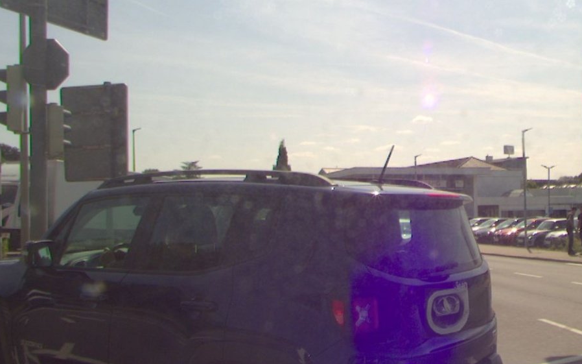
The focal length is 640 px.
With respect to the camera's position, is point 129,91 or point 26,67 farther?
point 129,91

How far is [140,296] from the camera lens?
12.1 ft

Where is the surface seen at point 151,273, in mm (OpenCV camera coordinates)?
(-825, 539, 4115)

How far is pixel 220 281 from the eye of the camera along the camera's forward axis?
3.34 m

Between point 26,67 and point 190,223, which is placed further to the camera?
point 26,67

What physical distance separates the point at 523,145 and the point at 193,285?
28.1 metres

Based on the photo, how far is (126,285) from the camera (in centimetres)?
380

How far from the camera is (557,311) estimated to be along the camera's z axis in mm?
9337

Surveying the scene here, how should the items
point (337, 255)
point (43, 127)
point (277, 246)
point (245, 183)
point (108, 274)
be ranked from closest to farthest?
point (337, 255), point (277, 246), point (245, 183), point (108, 274), point (43, 127)

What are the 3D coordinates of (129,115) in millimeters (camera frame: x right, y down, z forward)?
(-4667, -1900, 20291)

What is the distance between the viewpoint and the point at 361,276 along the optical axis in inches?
112

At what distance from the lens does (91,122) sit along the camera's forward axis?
68.4 ft

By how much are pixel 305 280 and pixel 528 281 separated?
128 centimetres

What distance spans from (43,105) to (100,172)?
8264mm

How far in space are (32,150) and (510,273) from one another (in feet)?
36.4

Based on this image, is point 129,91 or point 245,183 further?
point 129,91

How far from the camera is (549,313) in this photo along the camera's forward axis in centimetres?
920

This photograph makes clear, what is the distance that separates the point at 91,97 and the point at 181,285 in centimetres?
1837

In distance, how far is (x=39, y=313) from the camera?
431 centimetres

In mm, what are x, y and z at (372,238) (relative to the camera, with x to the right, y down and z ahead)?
(368, 245, 2838)

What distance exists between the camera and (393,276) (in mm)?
2708

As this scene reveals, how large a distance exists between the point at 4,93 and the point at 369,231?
11043 millimetres

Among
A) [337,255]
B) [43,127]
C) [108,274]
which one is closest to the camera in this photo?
[337,255]
